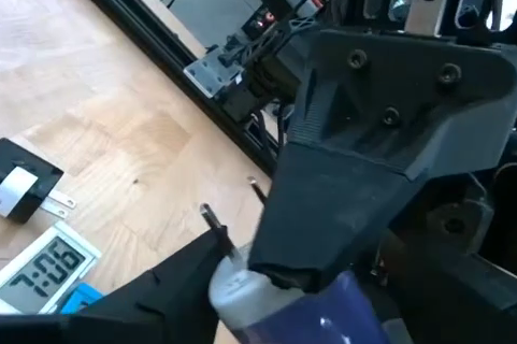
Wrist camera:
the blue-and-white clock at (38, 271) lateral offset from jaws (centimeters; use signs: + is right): -13.8
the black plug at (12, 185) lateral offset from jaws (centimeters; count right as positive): -15.4
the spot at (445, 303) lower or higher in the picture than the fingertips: lower
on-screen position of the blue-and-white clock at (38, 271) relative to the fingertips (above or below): below
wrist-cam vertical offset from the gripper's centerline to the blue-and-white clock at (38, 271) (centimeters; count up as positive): -5.9
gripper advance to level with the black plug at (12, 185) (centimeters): 8.0
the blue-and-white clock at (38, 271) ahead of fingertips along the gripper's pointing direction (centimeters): 6.3
